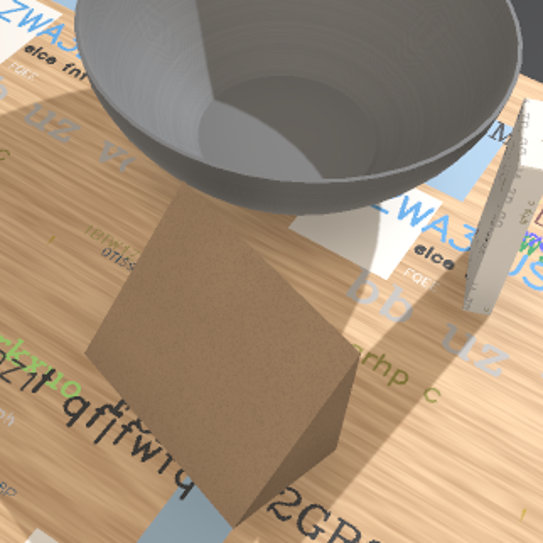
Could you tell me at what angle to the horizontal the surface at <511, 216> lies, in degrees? 90
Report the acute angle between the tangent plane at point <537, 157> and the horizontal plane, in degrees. 0
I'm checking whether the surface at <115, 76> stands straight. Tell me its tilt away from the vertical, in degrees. 34
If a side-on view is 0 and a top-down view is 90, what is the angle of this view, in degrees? 53
